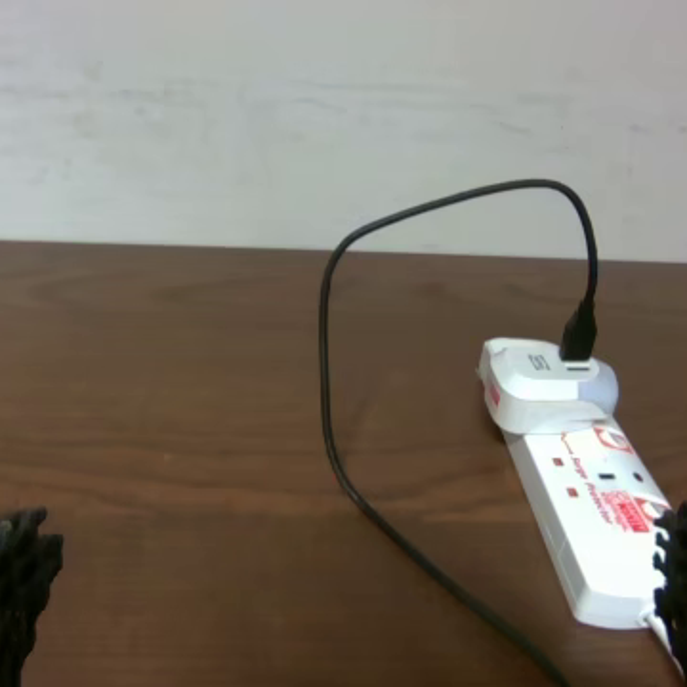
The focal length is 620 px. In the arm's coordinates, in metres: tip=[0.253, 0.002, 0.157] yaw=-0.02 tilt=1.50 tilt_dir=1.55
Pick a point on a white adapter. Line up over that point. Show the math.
White adapter: pixel (596, 497)
Where the gripper would land: below the picture
Gap right in the picture: about 0.123 m
Gap up in the picture: about 0.158 m
Picture right, in the arm's axes = (cos(yaw), sin(yaw)) = (cos(-0.02), sin(-0.02)) = (1.000, -0.020)
Picture up, in the arm's axes = (-sin(yaw), cos(yaw)) = (0.020, 1.000)
Move = gap right * picture right + gap up * picture up = 0.123 * (1.000, -0.020) + 0.158 * (0.020, 1.000) = (0.126, 0.156) m
Goal = tip + move = (0.253, 0.002) + (0.126, 0.156) = (0.379, 0.158) m
Length of the move = sqrt(0.126^2 + 0.156^2) = 0.201 m
Lined up before the move (within 0.02 m)? 0.201 >= 0.02, so no
